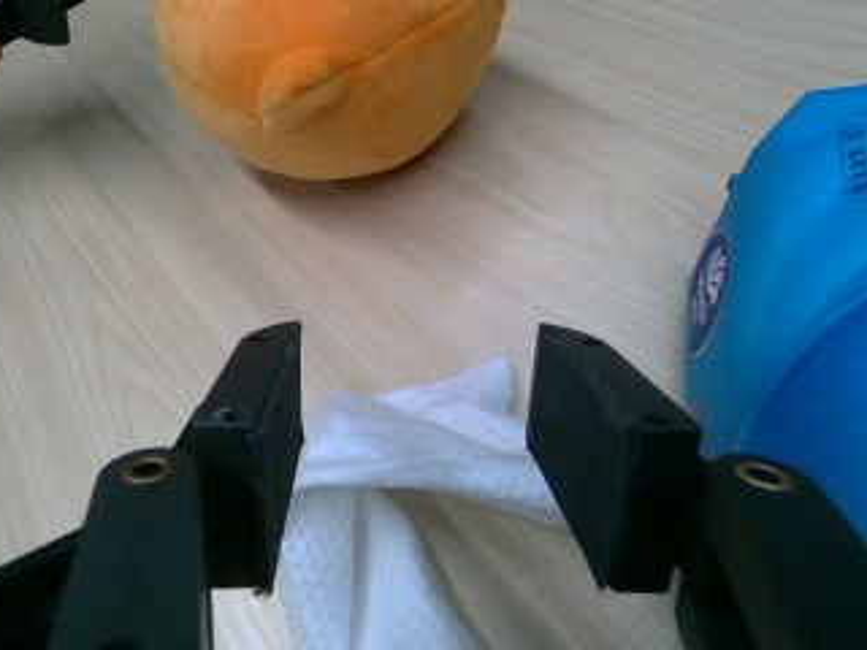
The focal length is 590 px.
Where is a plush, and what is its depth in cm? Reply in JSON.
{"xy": [329, 82], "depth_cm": 19.4}
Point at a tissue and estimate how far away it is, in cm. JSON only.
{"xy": [396, 453], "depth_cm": 14.0}
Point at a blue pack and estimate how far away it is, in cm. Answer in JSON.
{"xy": [827, 353], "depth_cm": 9.9}
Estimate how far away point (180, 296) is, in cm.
24.4
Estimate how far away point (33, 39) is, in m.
0.244
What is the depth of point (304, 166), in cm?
22.6
